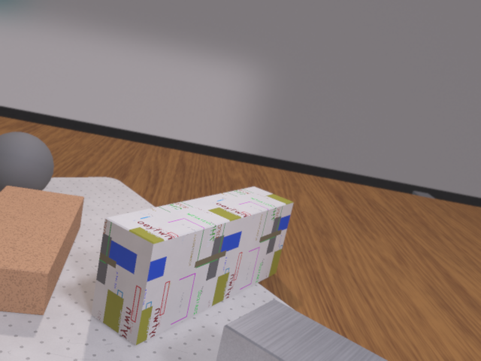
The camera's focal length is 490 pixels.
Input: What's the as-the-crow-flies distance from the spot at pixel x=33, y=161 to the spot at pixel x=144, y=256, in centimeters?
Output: 23.0
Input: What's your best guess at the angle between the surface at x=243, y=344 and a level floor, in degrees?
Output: 90
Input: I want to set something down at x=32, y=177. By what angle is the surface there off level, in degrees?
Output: 88
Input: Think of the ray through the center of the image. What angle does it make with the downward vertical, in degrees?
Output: 75
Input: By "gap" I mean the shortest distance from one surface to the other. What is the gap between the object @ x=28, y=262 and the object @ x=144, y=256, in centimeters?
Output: 2.9
